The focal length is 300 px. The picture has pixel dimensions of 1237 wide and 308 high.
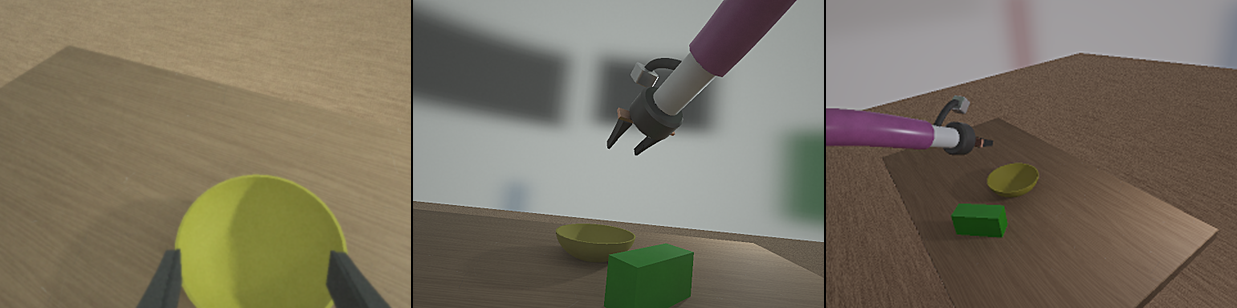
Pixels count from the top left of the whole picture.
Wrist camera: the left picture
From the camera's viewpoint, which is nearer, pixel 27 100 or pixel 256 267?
pixel 256 267

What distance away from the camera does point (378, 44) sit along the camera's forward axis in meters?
1.89

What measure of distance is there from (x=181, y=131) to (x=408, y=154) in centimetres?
31.1

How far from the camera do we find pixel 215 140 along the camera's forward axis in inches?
17.14

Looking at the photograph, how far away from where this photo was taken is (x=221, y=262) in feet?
1.01

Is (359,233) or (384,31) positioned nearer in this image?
(359,233)

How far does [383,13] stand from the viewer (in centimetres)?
215.5

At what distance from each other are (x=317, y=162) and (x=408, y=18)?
2344mm

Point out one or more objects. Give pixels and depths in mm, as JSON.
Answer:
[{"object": "bowl", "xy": [258, 255], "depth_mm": 309}]

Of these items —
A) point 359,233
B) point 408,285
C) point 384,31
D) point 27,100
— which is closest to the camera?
point 408,285

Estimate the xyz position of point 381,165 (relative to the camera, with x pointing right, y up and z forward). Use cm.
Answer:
(22.3, -1.5, 36.8)

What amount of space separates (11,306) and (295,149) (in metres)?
0.37

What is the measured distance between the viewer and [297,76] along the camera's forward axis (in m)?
1.77

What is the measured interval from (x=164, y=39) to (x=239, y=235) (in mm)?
2183

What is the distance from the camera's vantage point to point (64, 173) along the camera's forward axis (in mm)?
428

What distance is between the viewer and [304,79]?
173.7 cm

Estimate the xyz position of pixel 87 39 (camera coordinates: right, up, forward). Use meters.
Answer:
(-0.921, 0.895, 2.409)

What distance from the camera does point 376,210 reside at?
0.33m
